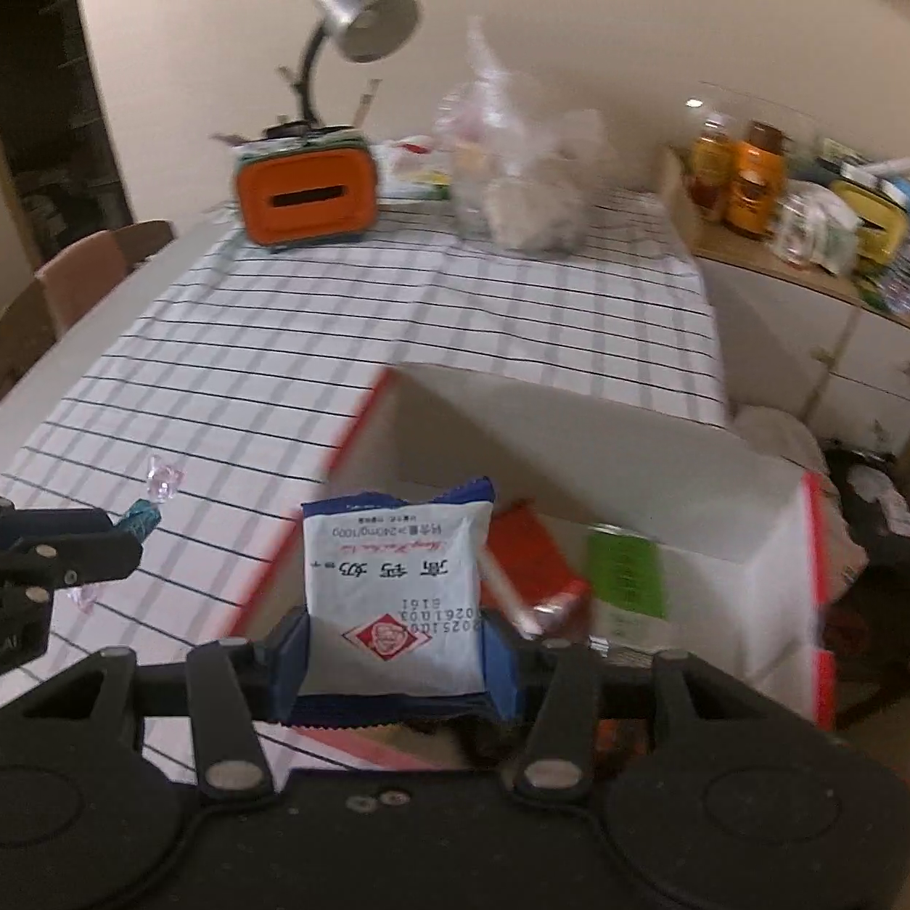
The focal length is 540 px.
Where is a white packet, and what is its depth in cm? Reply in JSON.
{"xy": [390, 571], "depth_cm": 14.0}
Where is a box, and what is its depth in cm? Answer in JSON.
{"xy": [732, 515], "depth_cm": 30.7}
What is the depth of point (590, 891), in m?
0.039
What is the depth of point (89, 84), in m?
1.981
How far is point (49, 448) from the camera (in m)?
0.472
